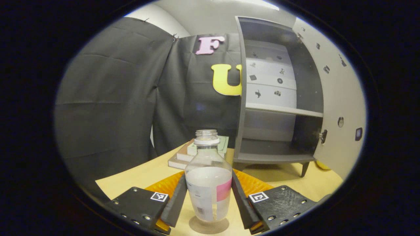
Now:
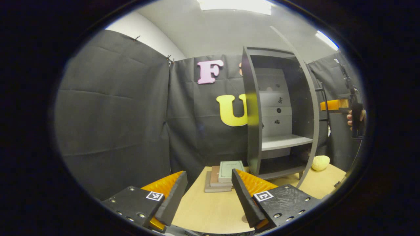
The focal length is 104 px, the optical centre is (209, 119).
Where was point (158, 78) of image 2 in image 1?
[159, 49]
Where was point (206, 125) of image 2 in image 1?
[196, 93]
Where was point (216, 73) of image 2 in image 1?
[215, 46]
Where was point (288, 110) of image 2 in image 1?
[292, 83]
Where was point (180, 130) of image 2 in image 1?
[169, 97]
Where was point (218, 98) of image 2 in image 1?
[213, 66]
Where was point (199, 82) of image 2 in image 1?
[197, 52]
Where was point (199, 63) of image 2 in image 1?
[200, 38]
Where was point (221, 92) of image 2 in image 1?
[218, 62]
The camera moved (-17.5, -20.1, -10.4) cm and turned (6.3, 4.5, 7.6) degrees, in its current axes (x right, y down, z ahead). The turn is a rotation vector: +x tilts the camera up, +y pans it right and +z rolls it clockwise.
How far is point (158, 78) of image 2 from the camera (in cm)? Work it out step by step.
Same point in image 1: (159, 49)
Lens distortion: too large to triangulate
Depth by eye ≈ 92.9 cm
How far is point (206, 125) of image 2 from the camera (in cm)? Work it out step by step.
Same point in image 1: (196, 93)
Lens distortion: too large to triangulate
Depth by eye ≈ 97.1 cm
